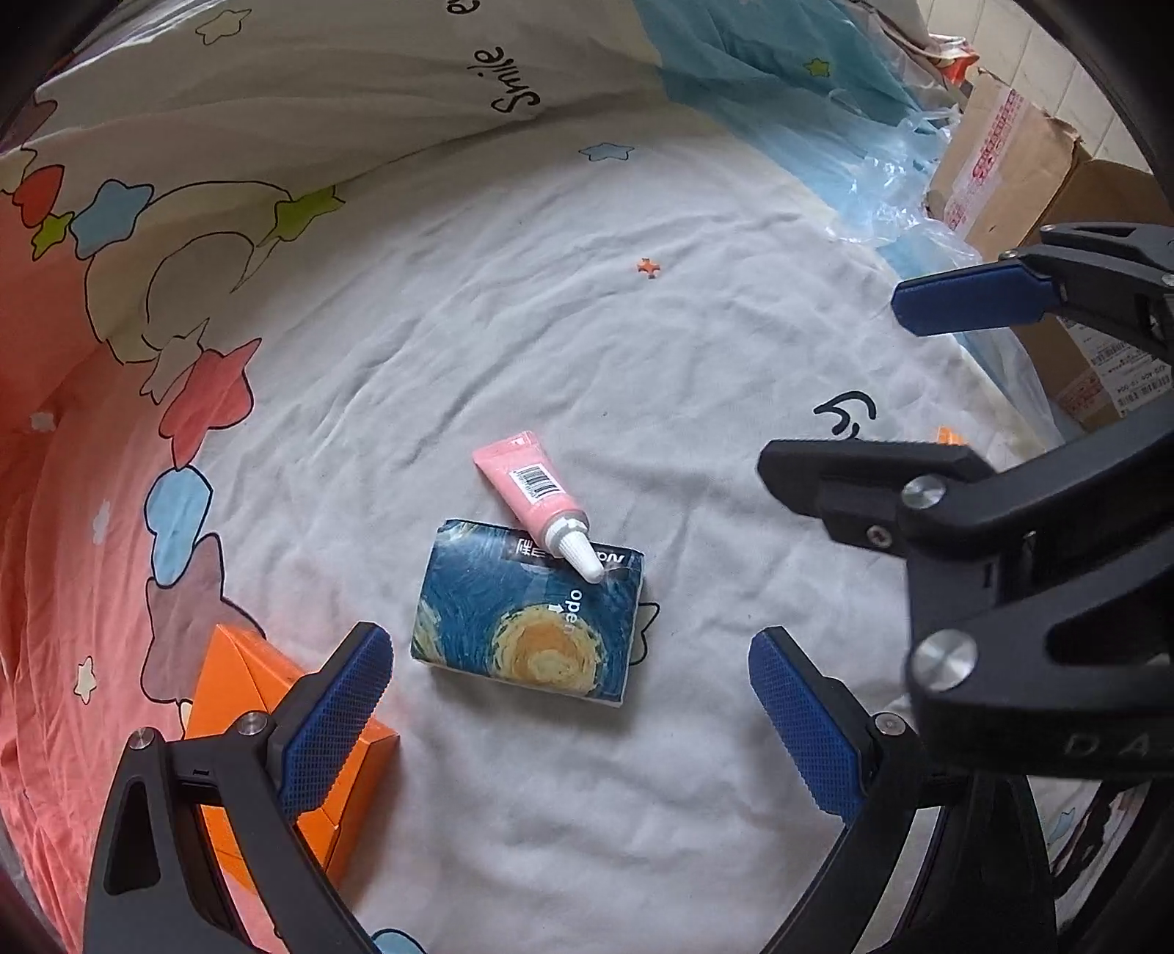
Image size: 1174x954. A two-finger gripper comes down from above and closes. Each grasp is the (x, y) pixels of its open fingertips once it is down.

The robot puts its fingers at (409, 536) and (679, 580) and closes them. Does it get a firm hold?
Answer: Yes

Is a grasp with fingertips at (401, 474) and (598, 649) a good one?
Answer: No

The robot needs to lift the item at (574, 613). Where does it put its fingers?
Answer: [[442, 506], [663, 671]]

